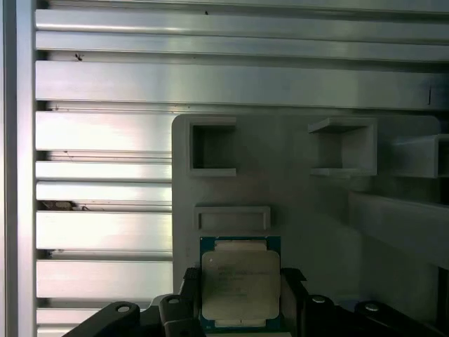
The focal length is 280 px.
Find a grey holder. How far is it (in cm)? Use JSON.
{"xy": [346, 140], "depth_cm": 21.0}
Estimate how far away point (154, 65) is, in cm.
22.0
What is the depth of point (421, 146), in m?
0.192
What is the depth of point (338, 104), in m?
0.225
